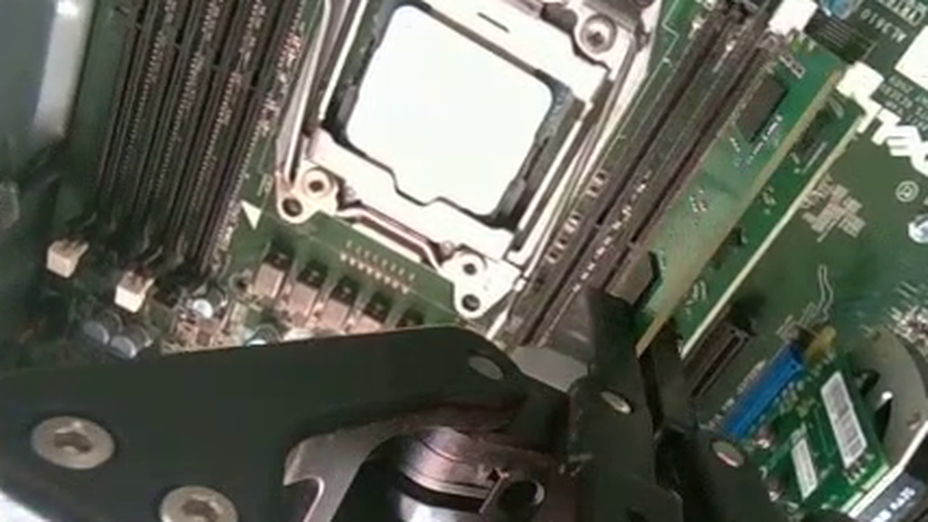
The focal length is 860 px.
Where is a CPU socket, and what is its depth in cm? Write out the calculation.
Position in the image: (462, 94)
Endpoints: (307, 55), (594, 159)
Span in the image = sqrt((594 - 307)^2 + (159 - 55)^2) = 305 px
True span: about 7.6 cm
Distance from the camera = focal length * true span / span in the image = 860 * 7.6 / 305 = 21.4 cm
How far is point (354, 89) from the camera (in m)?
0.216
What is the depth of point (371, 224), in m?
0.233
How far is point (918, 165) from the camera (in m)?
0.215
